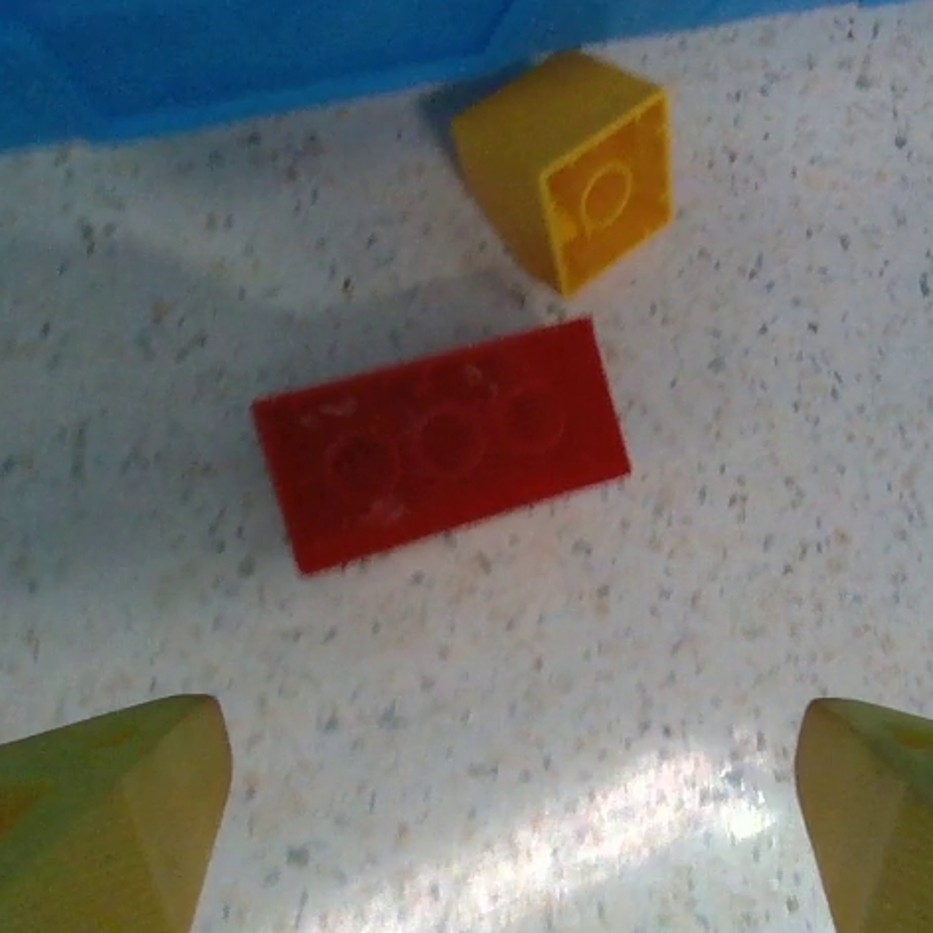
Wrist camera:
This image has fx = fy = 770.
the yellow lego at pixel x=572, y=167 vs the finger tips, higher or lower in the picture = higher
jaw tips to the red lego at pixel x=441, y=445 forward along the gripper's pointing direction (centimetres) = 5.7
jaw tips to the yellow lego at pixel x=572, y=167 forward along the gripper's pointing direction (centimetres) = 8.7
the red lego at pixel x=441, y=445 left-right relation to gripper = left
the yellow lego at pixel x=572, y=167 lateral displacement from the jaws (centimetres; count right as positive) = +1.1
